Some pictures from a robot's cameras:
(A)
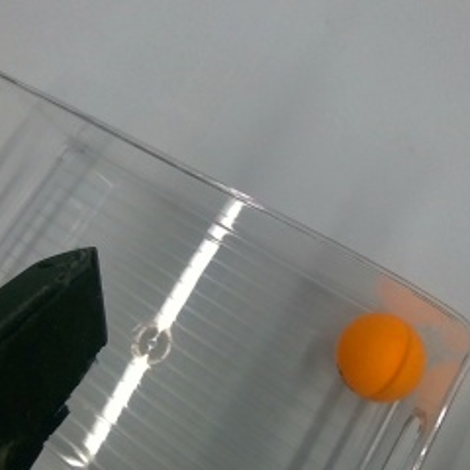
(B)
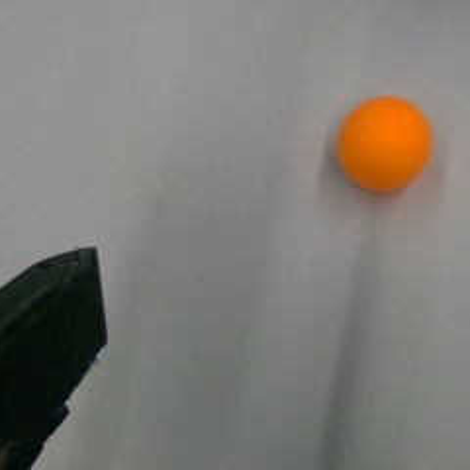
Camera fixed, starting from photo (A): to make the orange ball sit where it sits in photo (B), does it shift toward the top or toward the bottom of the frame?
toward the top
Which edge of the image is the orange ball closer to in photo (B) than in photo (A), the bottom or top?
top
